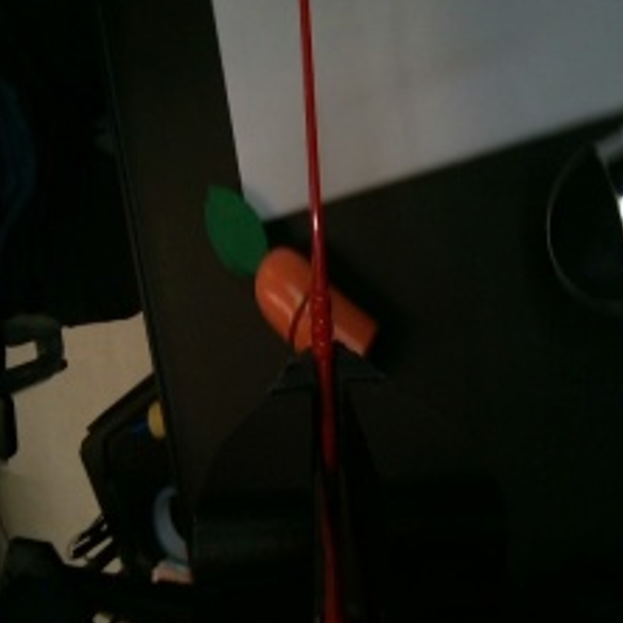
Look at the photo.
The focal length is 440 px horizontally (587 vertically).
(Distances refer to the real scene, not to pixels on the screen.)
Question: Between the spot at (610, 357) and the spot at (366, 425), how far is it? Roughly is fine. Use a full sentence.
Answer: The estimated distance from the spot at (610, 357) to the spot at (366, 425) is 19 centimeters.

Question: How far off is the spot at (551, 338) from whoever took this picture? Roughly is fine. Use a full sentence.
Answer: The spot at (551, 338) has a depth from the camera of 23 centimeters.

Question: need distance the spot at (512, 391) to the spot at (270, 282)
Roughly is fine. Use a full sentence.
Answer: The spot at (512, 391) and the spot at (270, 282) sit about 15 centimeters from each other.

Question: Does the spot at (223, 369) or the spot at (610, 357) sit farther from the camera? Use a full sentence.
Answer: Between the spot at (610, 357) and the spot at (223, 369), the one that lies farther from the camera is the spot at (223, 369).

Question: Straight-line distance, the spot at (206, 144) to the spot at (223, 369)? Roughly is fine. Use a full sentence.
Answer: The distance of the spot at (206, 144) from the spot at (223, 369) is about 13 centimeters.

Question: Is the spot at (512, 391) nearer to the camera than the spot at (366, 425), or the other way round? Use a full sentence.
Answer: Measured from the camera, the closer of the spot at (366, 425) and the spot at (512, 391) is the spot at (366, 425).

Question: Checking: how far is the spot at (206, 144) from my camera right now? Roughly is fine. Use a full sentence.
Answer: The spot at (206, 144) has a depth from the camera of 31 centimeters.

